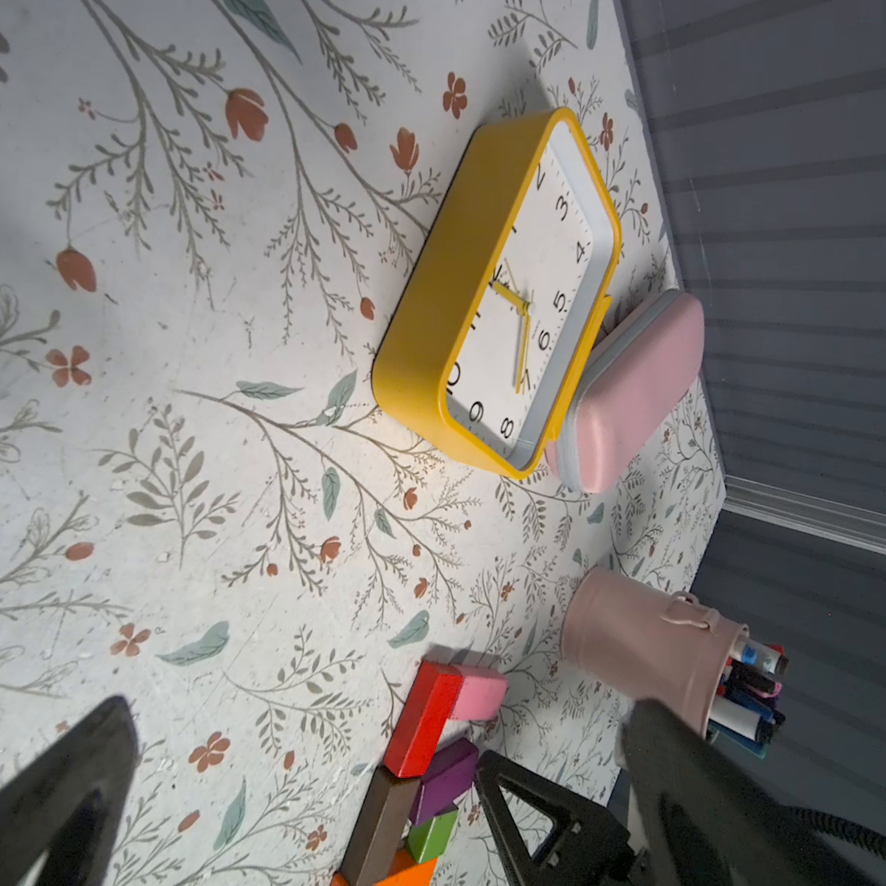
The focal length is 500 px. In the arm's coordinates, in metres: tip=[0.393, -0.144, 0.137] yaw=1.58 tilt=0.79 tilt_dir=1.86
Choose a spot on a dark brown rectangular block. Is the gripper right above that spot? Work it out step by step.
Dark brown rectangular block: pixel (382, 819)
Spot straight below the gripper: (157, 529)
Error right in the picture: about 0.095 m
Error up in the picture: about -0.196 m
Picture right, in the arm's axes = (cos(yaw), sin(yaw)) = (cos(1.58), sin(1.58)) = (-0.009, 1.000)
Picture up, in the arm's axes = (-sin(yaw), cos(yaw)) = (-1.000, -0.009)
Move = error right * picture right + error up * picture up = 0.095 * (-0.009, 1.000) + (-0.196) * (-1.000, -0.009) = (0.195, 0.097) m
Target = tip + move = (0.393, -0.144) + (0.195, 0.097) = (0.588, -0.047) m
Distance to move = sqrt(0.195^2 + 0.097^2) = 0.218 m
Lined up (within 0.02 m)? 0.218 >= 0.02, so no
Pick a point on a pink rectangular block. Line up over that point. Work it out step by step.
Pink rectangular block: pixel (486, 684)
Spot straight below the gripper: (157, 529)
Error right in the picture: about 0.184 m
Error up in the picture: about -0.158 m
Picture right, in the arm's axes = (cos(yaw), sin(yaw)) = (cos(1.58), sin(1.58)) = (-0.009, 1.000)
Picture up, in the arm's axes = (-sin(yaw), cos(yaw)) = (-1.000, -0.009)
Move = error right * picture right + error up * picture up = 0.184 * (-0.009, 1.000) + (-0.158) * (-1.000, -0.009) = (0.156, 0.185) m
Target = tip + move = (0.393, -0.144) + (0.156, 0.185) = (0.549, 0.041) m
Distance to move = sqrt(0.156^2 + 0.185^2) = 0.242 m
Already lined up (within 0.02 m)? 0.242 >= 0.02, so no
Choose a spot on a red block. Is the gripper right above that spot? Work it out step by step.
Red block: pixel (437, 687)
Spot straight below the gripper: (157, 529)
Error right in the picture: about 0.138 m
Error up in the picture: about -0.135 m
Picture right, in the arm's axes = (cos(yaw), sin(yaw)) = (cos(1.58), sin(1.58)) = (-0.009, 1.000)
Picture up, in the arm's axes = (-sin(yaw), cos(yaw)) = (-1.000, -0.009)
Move = error right * picture right + error up * picture up = 0.138 * (-0.009, 1.000) + (-0.135) * (-1.000, -0.009) = (0.134, 0.139) m
Target = tip + move = (0.393, -0.144) + (0.134, 0.139) = (0.527, -0.005) m
Distance to move = sqrt(0.134^2 + 0.139^2) = 0.193 m
Lined up (within 0.02 m)? 0.193 >= 0.02, so no
